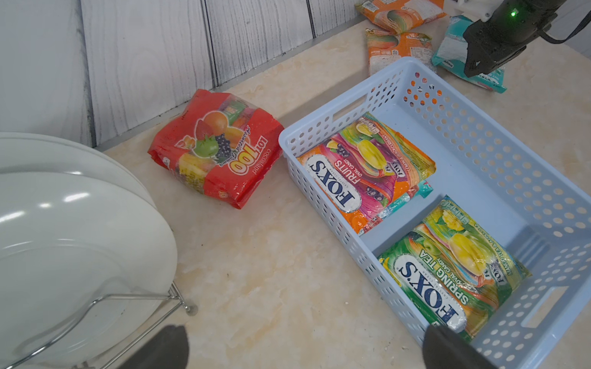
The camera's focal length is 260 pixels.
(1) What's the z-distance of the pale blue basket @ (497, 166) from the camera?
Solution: about 352 millimetres
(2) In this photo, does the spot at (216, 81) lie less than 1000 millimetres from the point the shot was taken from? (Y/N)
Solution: Y
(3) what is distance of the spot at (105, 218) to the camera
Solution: about 206 millimetres
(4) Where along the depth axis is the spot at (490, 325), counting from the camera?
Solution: about 297 millimetres
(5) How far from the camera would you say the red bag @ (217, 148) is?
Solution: about 357 millimetres
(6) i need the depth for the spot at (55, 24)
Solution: about 309 millimetres
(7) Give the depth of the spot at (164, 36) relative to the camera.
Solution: about 382 millimetres
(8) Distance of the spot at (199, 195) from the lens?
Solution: about 378 millimetres
